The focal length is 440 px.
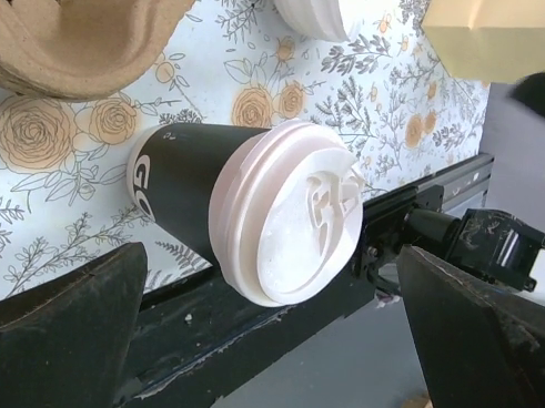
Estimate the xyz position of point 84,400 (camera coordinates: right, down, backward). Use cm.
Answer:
(-4.5, 4.7, -10.4)

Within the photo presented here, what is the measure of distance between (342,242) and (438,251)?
29.9 cm

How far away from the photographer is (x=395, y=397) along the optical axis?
2.287 feet

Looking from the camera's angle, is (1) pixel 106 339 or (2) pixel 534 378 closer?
(2) pixel 534 378

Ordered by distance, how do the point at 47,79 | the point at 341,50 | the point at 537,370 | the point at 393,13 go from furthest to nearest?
1. the point at 393,13
2. the point at 341,50
3. the point at 47,79
4. the point at 537,370

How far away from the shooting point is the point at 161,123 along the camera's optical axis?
264 mm

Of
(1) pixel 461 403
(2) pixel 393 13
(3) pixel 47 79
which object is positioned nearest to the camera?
(1) pixel 461 403

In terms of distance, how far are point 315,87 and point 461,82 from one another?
11.97 inches

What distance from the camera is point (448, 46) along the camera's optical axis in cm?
46.7

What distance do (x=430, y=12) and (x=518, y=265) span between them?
10.75 inches

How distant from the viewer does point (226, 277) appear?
0.613 ft

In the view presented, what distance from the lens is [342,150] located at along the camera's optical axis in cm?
19.7

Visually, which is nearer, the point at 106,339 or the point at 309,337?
the point at 106,339

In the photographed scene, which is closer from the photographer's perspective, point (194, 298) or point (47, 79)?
point (47, 79)

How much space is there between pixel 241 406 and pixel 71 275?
1.112 ft

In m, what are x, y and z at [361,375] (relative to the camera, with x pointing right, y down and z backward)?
(0.119, 0.228, -0.577)

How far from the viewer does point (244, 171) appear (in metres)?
0.173

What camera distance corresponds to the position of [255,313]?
0.383m

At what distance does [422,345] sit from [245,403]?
1.047ft

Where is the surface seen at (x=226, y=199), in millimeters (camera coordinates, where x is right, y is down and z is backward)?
(-18, -2, -175)

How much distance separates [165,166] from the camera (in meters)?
0.219

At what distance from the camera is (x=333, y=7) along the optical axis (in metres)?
0.259
